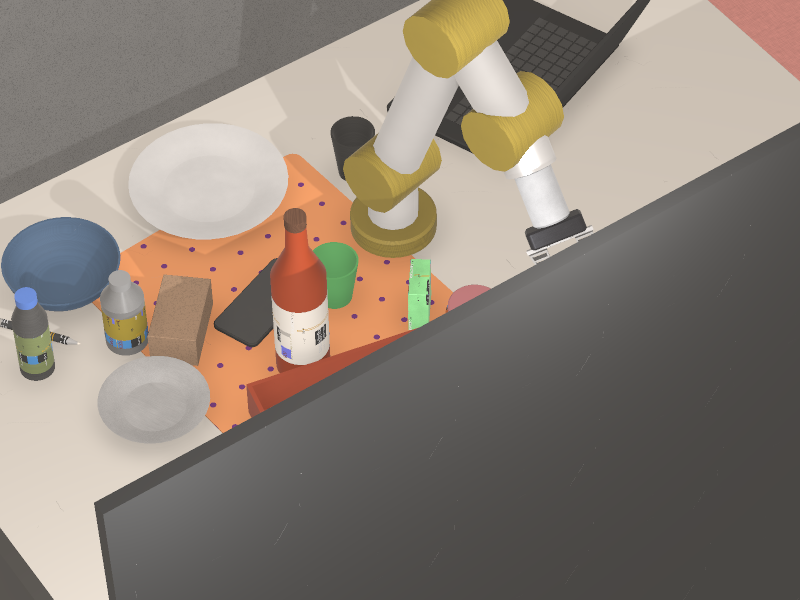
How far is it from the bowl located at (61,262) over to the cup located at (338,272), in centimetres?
40 cm.
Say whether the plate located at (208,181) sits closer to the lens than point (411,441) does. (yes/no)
No.
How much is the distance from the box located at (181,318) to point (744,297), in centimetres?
80 cm.
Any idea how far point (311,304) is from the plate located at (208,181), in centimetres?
44 cm.
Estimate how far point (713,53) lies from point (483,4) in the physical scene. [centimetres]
77 cm.
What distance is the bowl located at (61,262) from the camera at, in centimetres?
403 cm.
